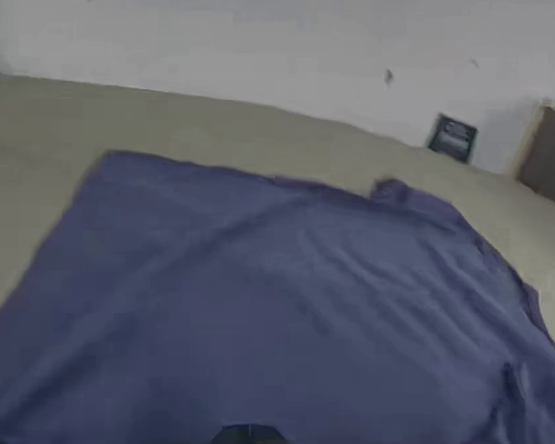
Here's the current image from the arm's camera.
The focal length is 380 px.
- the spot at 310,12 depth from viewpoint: 102.1 centimetres
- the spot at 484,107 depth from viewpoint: 119.0 centimetres
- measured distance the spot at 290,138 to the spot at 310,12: 48.8 centimetres
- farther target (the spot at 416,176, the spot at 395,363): the spot at 416,176
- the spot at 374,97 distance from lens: 116.6 centimetres
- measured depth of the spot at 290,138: 82.0 centimetres
